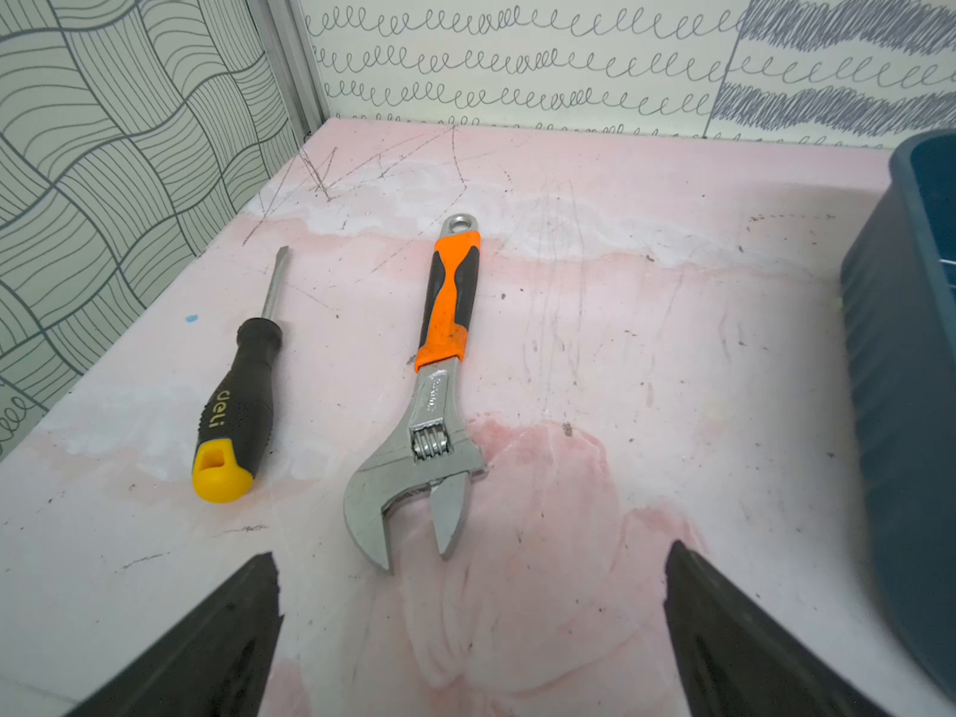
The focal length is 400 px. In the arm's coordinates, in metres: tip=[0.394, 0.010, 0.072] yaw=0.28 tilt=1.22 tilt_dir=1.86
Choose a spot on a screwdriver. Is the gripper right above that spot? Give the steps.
Screwdriver: at (237, 411)
Spot straight below the gripper: (481, 629)
Offset right in the picture ≈ -0.100 m
Offset up in the picture ≈ 0.069 m
Picture right, in the arm's axes = (cos(yaw), sin(yaw)) = (cos(0.28), sin(0.28)) = (0.961, 0.276)
Picture up, in the arm's axes = (-sin(yaw), cos(yaw)) = (-0.276, 0.961)
Move = offset right × picture right + offset up × picture up = -0.100 × (0.961, 0.276) + 0.069 × (-0.276, 0.961) = (-0.115, 0.039) m
New position = tip + move = (0.394, 0.010) + (-0.115, 0.039) = (0.279, 0.049) m
Distance to move = √((-0.115)² + 0.039²) = 0.121 m
Lined up (within 0.02 m)? 0.121 ≥ 0.02, so no
